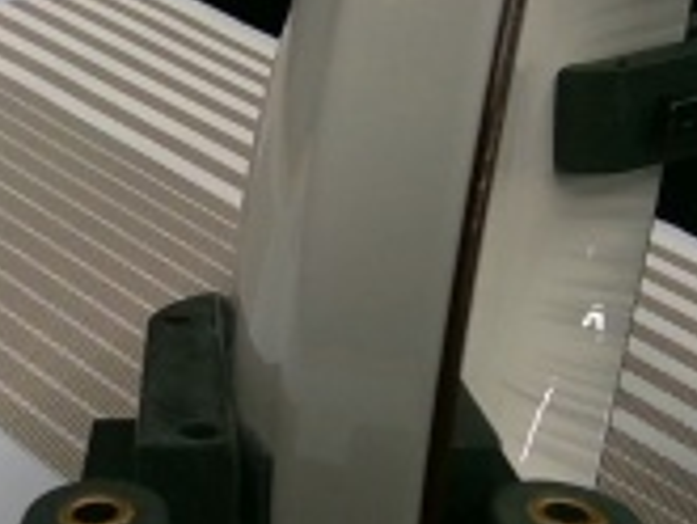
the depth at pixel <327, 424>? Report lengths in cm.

6.9 centimetres

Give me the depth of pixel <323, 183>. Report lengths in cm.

6.8 centimetres

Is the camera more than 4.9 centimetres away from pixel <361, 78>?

Yes

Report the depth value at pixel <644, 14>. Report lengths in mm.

214 millimetres

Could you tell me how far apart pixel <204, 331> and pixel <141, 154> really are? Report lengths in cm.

30.2 centimetres

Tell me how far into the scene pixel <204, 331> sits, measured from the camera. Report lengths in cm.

10.1 centimetres

